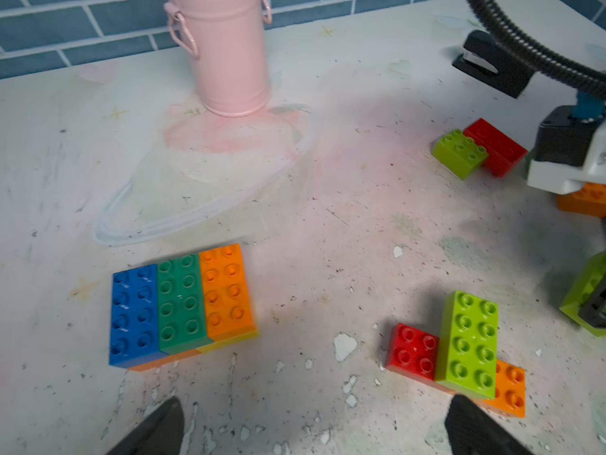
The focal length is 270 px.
(1) Compute the distance along the gripper's forward axis from the finger tips to the red studded brick at <496, 143>. I need it in cm. Tell me briefly.
Solution: 25.3 cm along the approach axis.
(2) How far is the red studded brick at <496, 143> laterally from where the fingertips are (cm)? Tell me briefly.
Solution: Best guess: 20.1 cm right.
